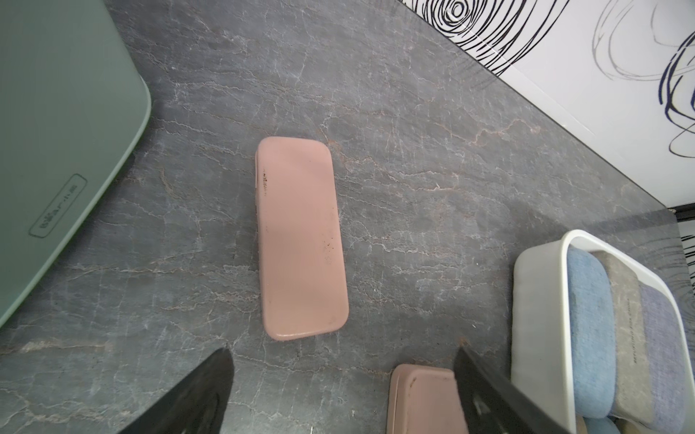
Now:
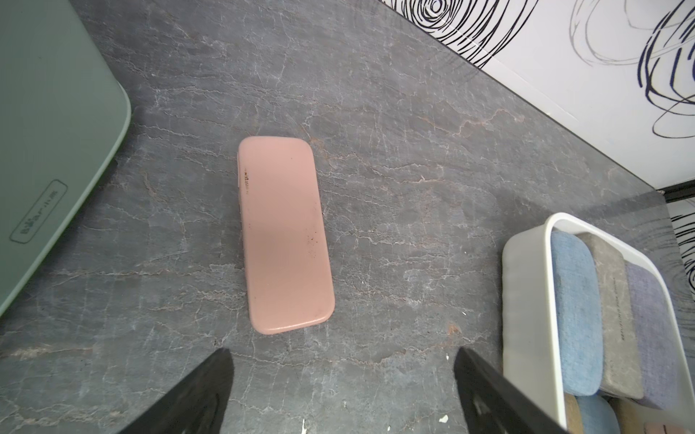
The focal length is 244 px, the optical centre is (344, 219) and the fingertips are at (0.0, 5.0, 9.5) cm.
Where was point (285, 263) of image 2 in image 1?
[301, 268]
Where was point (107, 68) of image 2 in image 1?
[129, 59]
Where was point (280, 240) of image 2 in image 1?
[296, 244]
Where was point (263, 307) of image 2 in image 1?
[276, 312]
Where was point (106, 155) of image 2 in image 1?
[126, 148]
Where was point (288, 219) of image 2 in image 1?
[305, 223]
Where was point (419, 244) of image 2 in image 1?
[432, 253]
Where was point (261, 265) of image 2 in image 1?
[275, 268]
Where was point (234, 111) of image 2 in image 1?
[253, 109]
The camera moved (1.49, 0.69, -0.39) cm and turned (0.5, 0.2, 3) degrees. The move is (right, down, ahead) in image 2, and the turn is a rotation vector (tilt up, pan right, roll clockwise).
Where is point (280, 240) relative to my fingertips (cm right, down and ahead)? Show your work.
Same point in image 1: (296, 244)
Lens distortion: small
With the camera's turn undone = (296, 244) rotated by (-0.5, -0.2, -3) degrees = (297, 249)
Shift in x = 297 - 280 = 17 px
Pixels from centre = 297 - 344 = -47 px
Depth = (focal length * move right - pixels from centre * move ahead) / shift = (244 * 1.49 - (-47) * (-0.39)) / 17 = (363.56 - 18.33) / 17 = 345.23 / 17 = 20.3 cm
Right of the camera = (x - centre x) * depth / focal length = (280 - 344) * 20.3 / 244 = -5.3 cm
Down from the camera = (y - centre y) * depth / focal length = (240 - 219) * 20.3 / 244 = 1.7 cm
From the fingertips = (right, down, depth) - fingertips = (-5.3, 1.7, 20.3) - (0.0, 5.0, 9.5) = (-5.3, -3.3, 10.8) cm
If I closed now, would that point be between the fingertips? no
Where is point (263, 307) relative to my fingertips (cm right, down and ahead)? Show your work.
Same point in image 1: (276, 312)
Lens distortion: small
With the camera's turn undone = (276, 312) rotated by (-0.5, -0.2, -3) degrees = (280, 318)
Shift in x = 280 - 263 = 17 px
Pixels from centre = 280 - 344 = -64 px
Depth = (focal length * move right - pixels from centre * move ahead) / shift = (244 * 1.49 - (-64) * (-0.39)) / 17 = (363.56 - 24.96) / 17 = 338.6 / 17 = 19.9 cm
Right of the camera: about -6.7 cm
Down from the camera: about 6.8 cm
From the fingertips = (right, down, depth) - fingertips = (-6.7, 6.8, 19.9) - (0.0, 5.0, 9.5) = (-6.7, 1.8, 10.4) cm
If I closed now, would that point be between the fingertips? no
